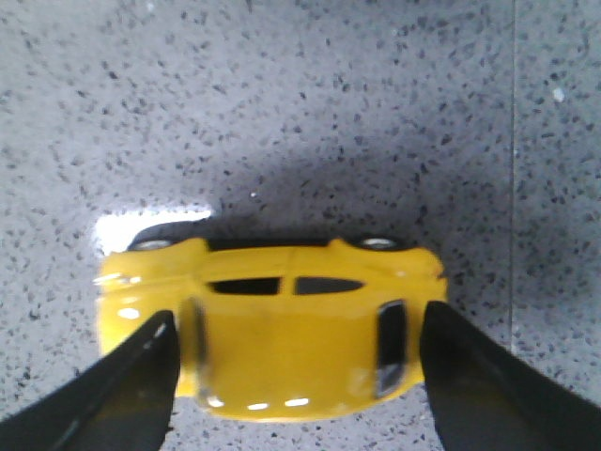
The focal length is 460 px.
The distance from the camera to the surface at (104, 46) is 139 millimetres.
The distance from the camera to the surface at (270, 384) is 114 millimetres.
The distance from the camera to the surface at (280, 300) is 116 millimetres.
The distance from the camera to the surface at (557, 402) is 72 millimetres.
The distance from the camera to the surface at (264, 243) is 148 millimetres.
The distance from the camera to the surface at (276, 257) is 126 millimetres.
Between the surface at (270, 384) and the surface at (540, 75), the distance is 116 millimetres.
